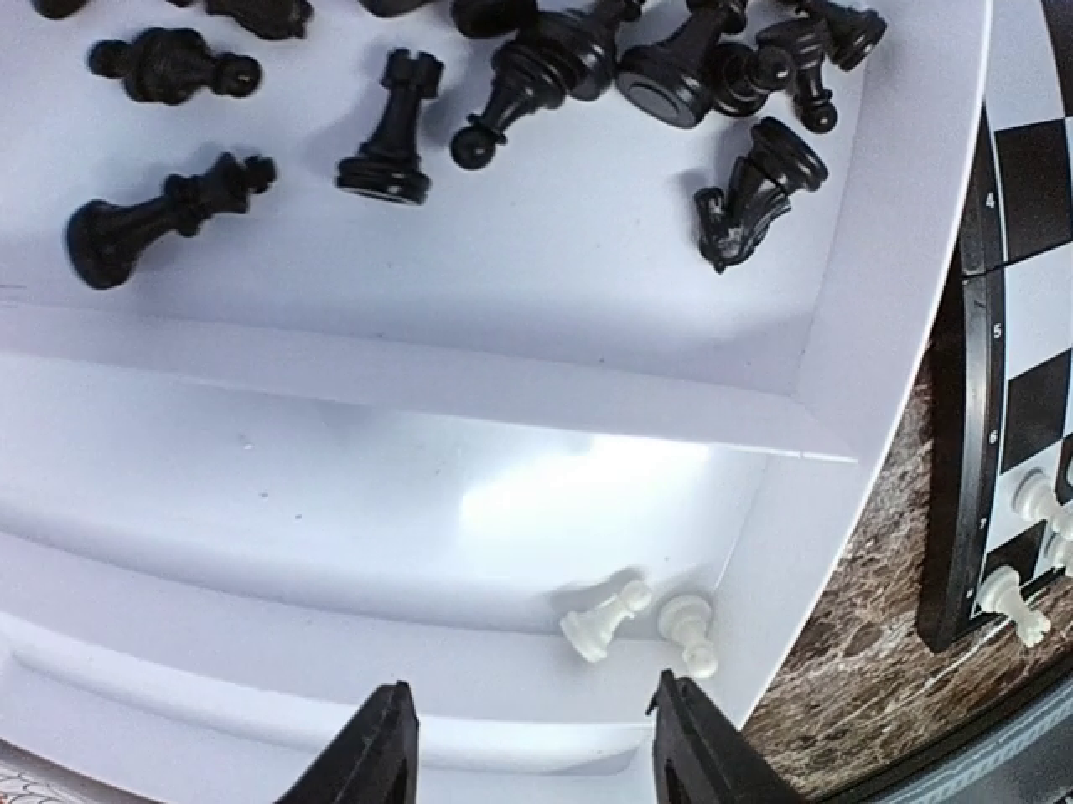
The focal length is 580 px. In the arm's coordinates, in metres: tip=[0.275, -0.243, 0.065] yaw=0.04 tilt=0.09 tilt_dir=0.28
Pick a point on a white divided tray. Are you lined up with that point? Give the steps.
White divided tray: pixel (482, 402)
Spot straight below the gripper: (515, 547)
Offset right in the image: about -0.006 m
Offset up in the image: about 0.047 m
Image right, in the arm's axes = (cos(yaw), sin(yaw)) = (cos(0.04), sin(0.04)) = (0.999, 0.040)
Image up, in the arm's axes = (-sin(yaw), cos(yaw)) = (-0.040, 0.999)
Move = offset right * image right + offset up * image up = -0.006 * (0.999, 0.040) + 0.047 * (-0.040, 0.999) = (-0.008, 0.047) m
Target = tip + move = (0.275, -0.243) + (-0.008, 0.047) = (0.267, -0.196) m
Distance to move = sqrt((-0.008)^2 + 0.047^2) = 0.048 m
Lined up (within 0.02 m)? 0.048 >= 0.02, so no
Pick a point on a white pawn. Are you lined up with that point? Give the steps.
White pawn: pixel (590, 628)
Spot straight below the gripper: (515, 547)
Offset right in the image: about 0.019 m
Offset up in the image: about -0.025 m
Image right, in the arm's axes = (cos(yaw), sin(yaw)) = (cos(0.04), sin(0.04)) = (0.999, 0.040)
Image up, in the arm's axes = (-sin(yaw), cos(yaw)) = (-0.040, 0.999)
Move = offset right * image right + offset up * image up = 0.019 * (0.999, 0.040) + (-0.025) * (-0.040, 0.999) = (0.020, -0.024) m
Target = tip + move = (0.275, -0.243) + (0.020, -0.024) = (0.295, -0.267) m
Distance to move = sqrt(0.020^2 + (-0.024)^2) = 0.031 m
Lined up (within 0.02 m)? 0.031 >= 0.02, so no
